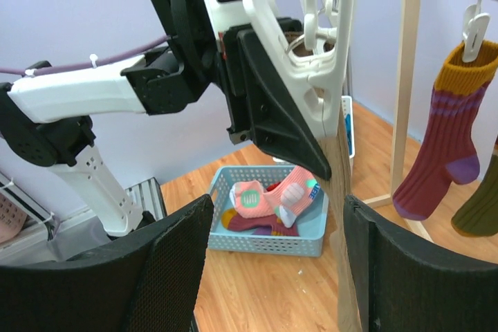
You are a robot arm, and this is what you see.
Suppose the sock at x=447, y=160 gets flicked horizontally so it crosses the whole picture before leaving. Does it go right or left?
left
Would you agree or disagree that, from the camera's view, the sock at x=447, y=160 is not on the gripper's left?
agree
